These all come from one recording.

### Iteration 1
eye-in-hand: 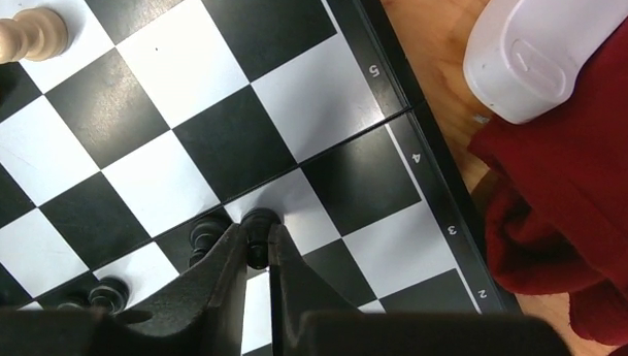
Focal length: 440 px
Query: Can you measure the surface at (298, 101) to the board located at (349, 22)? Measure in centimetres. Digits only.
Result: 2.9

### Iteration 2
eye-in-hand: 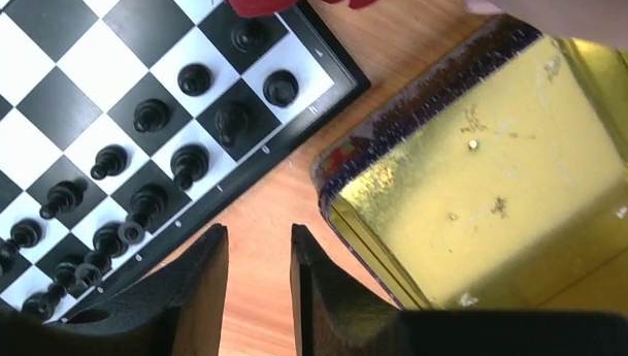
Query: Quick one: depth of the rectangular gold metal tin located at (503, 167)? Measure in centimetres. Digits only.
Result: 26.0
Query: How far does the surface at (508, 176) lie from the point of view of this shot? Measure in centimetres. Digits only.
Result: 26.3
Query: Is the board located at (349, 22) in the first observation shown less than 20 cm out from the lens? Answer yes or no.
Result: Yes
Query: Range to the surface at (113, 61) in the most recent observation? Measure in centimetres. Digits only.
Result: 20.4
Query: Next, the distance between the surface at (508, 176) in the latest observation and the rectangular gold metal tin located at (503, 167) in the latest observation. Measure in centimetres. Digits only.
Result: 0.7
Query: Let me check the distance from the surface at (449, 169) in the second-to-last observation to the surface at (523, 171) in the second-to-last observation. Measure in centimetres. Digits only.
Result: 2.6
